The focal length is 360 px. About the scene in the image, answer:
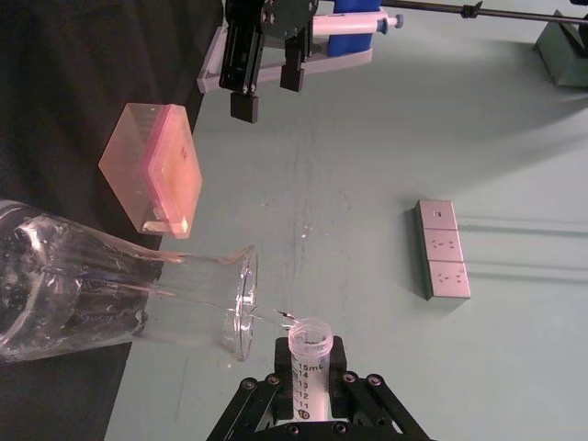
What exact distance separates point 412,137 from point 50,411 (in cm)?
101.6

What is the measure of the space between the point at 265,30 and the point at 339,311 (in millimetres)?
657

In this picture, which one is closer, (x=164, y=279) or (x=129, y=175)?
(x=164, y=279)

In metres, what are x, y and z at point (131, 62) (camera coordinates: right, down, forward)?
(-0.152, -0.151, 0.340)

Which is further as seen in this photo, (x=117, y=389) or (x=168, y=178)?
(x=117, y=389)

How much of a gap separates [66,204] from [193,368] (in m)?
0.54

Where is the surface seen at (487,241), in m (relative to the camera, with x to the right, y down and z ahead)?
(0.482, 0.050, 0.889)

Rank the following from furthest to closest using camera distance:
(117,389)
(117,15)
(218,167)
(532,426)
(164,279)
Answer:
(218,167) > (532,426) > (117,389) > (117,15) > (164,279)

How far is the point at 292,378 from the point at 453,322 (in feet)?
2.45

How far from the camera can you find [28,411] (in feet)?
0.81

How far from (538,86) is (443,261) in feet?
2.64

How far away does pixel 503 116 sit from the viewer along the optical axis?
3.646 feet

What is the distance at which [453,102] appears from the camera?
113.1 cm

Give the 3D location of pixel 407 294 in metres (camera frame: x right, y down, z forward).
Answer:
(0.258, 0.165, 0.811)

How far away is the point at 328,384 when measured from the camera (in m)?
0.14

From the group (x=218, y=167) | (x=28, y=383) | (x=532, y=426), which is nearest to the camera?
(x=28, y=383)

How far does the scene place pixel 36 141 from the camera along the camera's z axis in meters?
0.23

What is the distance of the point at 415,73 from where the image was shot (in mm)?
1190

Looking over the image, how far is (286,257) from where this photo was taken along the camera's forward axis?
840 millimetres

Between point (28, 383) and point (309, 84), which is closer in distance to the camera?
point (28, 383)

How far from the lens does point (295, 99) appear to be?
1096 mm

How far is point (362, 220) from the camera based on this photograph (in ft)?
2.95

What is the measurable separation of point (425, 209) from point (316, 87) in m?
0.52
